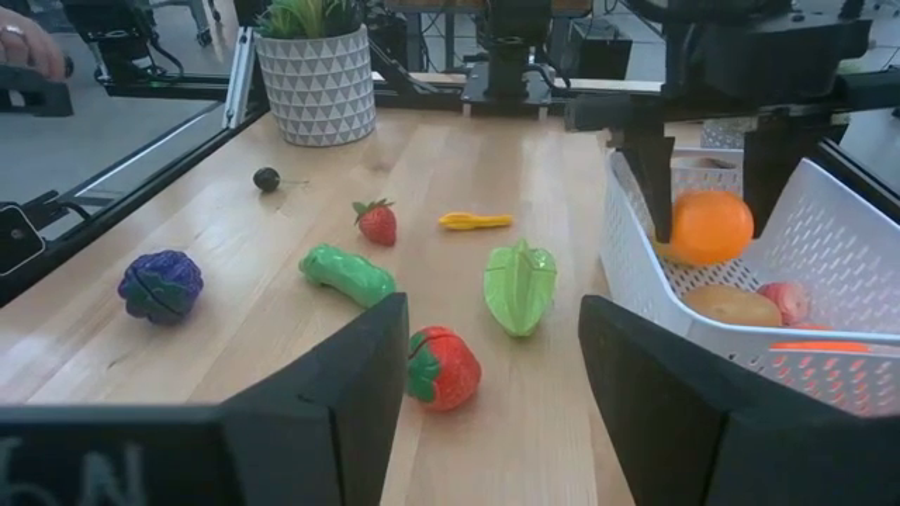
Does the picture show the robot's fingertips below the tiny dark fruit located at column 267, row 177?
Yes.

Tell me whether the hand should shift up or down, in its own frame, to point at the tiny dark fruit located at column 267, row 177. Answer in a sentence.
The gripper should go down.

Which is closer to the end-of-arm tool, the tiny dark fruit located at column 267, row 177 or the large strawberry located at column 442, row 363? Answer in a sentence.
It would be the large strawberry.

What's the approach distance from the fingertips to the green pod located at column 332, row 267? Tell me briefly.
About 21 centimetres, forward only.

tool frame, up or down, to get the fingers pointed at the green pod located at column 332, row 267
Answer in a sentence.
You'd move down.

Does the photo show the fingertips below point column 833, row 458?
No.

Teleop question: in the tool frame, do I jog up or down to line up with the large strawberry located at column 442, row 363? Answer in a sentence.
The gripper should go down.

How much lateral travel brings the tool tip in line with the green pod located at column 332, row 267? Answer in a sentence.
I'd say 10 centimetres to the left.

